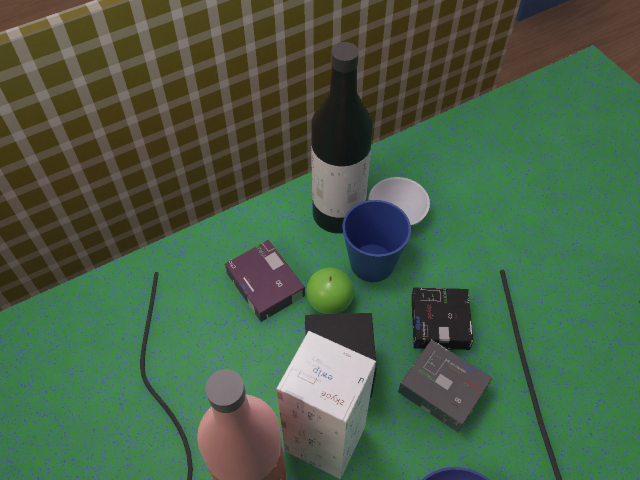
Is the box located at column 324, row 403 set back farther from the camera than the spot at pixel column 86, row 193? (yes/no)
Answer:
No
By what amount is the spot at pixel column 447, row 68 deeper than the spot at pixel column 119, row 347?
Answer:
490 millimeters behind.
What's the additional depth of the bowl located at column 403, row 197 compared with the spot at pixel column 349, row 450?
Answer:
My estimate is 249 millimeters.
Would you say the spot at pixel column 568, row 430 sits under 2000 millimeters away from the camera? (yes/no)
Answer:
Yes
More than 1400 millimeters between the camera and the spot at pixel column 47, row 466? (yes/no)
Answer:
No
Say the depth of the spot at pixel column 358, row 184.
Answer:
That's 907 millimeters.
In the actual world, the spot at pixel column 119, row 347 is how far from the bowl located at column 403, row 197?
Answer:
Estimated: 446 millimeters.
